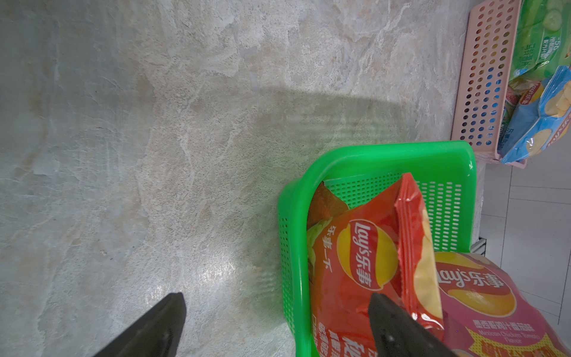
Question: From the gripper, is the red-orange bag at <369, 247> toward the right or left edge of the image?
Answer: right

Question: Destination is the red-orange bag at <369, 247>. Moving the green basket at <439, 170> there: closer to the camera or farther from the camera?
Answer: closer

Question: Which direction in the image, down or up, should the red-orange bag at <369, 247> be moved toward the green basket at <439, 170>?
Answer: up

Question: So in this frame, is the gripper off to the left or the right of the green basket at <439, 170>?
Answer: left

